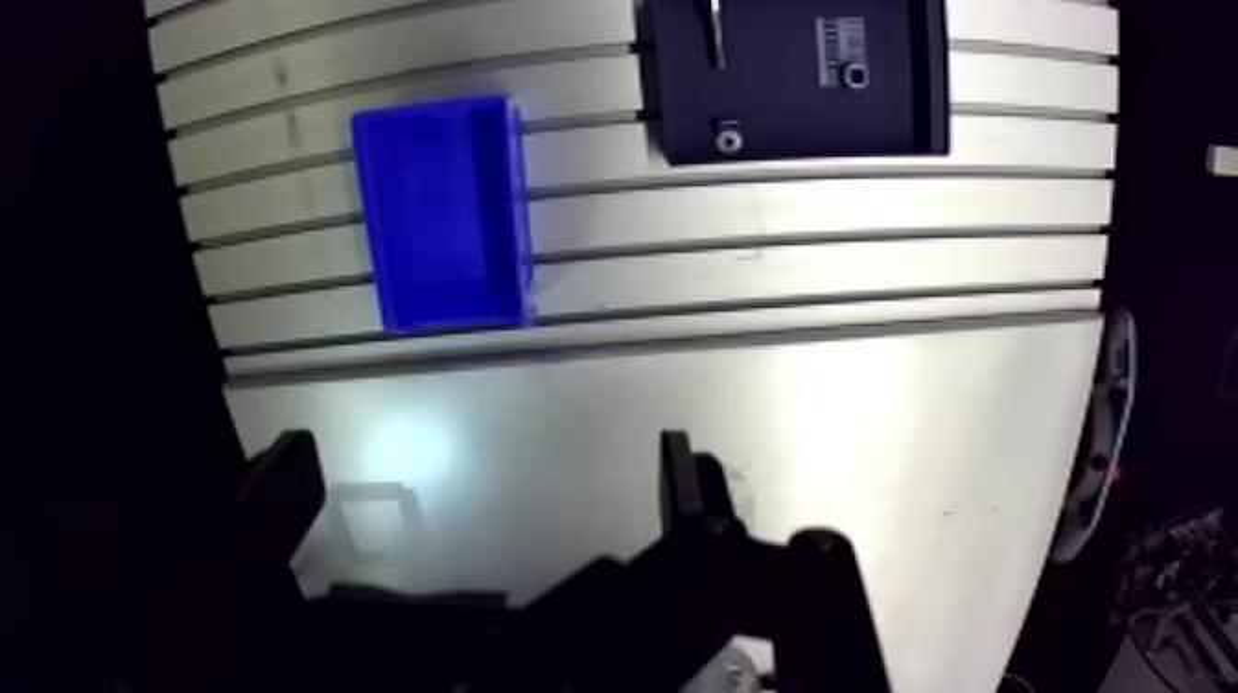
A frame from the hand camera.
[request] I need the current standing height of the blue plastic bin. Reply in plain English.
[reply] Its top is 0.075 metres up.
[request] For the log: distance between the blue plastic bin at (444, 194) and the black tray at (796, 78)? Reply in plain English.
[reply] Straight line: 0.269 metres.
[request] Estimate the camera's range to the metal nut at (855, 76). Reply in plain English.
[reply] About 0.452 metres.
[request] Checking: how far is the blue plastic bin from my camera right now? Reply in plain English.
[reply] The depth is 0.502 metres.
